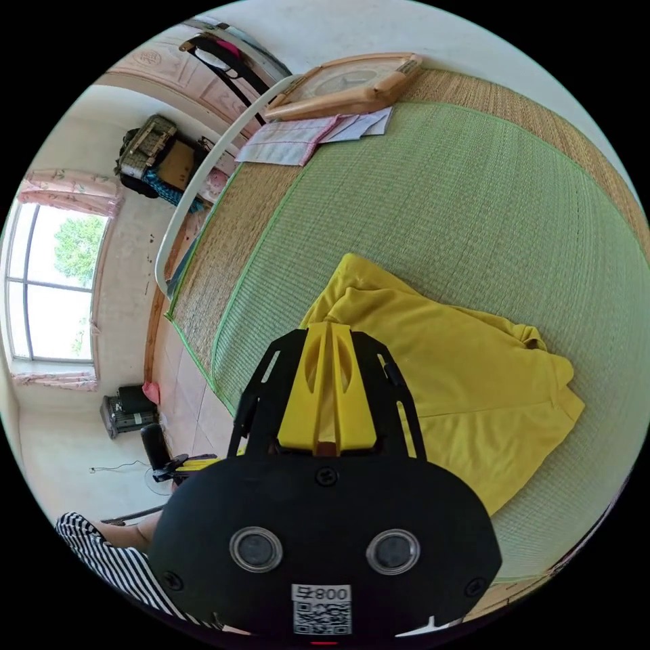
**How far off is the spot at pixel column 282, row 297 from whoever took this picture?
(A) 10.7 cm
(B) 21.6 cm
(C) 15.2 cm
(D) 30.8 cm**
D

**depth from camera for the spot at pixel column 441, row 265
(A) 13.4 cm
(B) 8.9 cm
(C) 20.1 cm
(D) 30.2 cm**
C

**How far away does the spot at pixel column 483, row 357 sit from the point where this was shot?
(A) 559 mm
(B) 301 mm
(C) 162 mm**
C

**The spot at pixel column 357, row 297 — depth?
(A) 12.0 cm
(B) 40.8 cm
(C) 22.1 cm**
C

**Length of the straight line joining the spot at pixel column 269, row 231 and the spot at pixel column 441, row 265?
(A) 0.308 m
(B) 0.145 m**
A

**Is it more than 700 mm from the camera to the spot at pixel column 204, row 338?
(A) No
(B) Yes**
A

